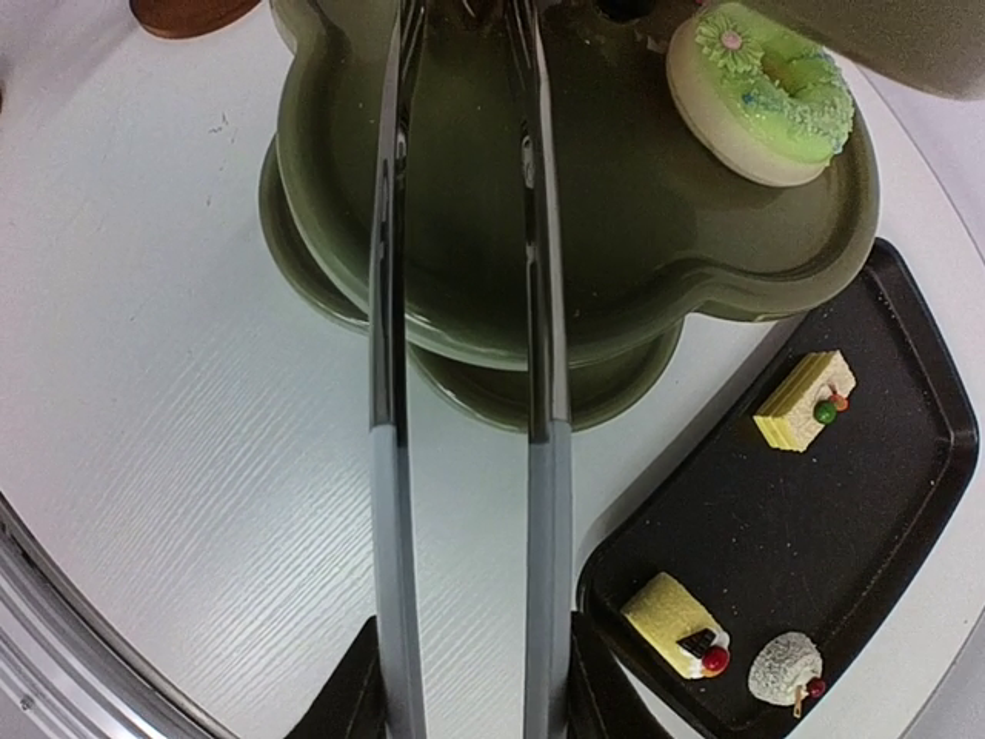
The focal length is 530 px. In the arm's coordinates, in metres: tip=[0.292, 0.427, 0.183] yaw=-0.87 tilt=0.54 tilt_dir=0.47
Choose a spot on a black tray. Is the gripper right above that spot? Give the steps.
Black tray: at (878, 510)
Where the gripper would land: (431, 490)
Gap right in the image ≈ 0.336 m
Gap up in the image ≈ -0.047 m
Image right, in the arm's axes = (cos(yaw), sin(yaw)) = (cos(-0.87), sin(-0.87)) = (0.645, -0.764)
Image up, in the arm's axes = (-sin(yaw), cos(yaw)) = (0.764, 0.645)
Move = gap right × image right + gap up × image up = 0.336 × (0.645, -0.764) + (-0.047) × (0.764, 0.645) = (0.181, -0.287) m
Target = tip + move = (0.292, 0.427) + (0.181, -0.287) = (0.473, 0.140) m
Distance to move = √(0.181² + (-0.287)²) = 0.339 m
Lined up (within 0.02 m)? 0.339 ≥ 0.02, so no
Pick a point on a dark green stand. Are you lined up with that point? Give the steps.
Dark green stand: at (677, 247)
Where the gripper would land: (431, 490)
Gap right in the image ≈ 0.069 m
Gap up in the image ≈ 0.092 m
Image right, in the arm's axes = (cos(yaw), sin(yaw)) = (cos(-0.87), sin(-0.87)) = (0.645, -0.764)
Image up, in the arm's axes = (-sin(yaw), cos(yaw)) = (0.764, 0.645)
Move = gap right × image right + gap up × image up = 0.069 × (0.645, -0.764) + 0.092 × (0.764, 0.645) = (0.115, 0.007) m
Target = tip + move = (0.292, 0.427) + (0.115, 0.007) = (0.407, 0.434) m
Distance to move = √(0.115² + 0.007²) = 0.115 m
Lined up (within 0.02 m)? 0.115 ≥ 0.02, so no
